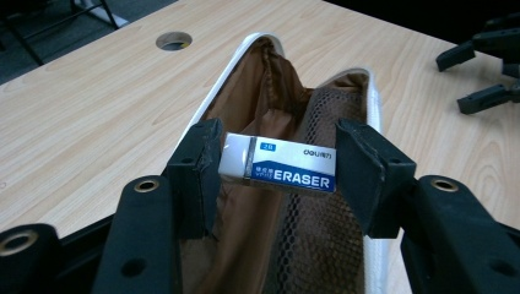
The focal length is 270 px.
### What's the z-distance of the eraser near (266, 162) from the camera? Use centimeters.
10.4

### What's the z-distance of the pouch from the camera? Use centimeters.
14.7

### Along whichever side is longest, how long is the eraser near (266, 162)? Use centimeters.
4.4

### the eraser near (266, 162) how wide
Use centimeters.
1.9

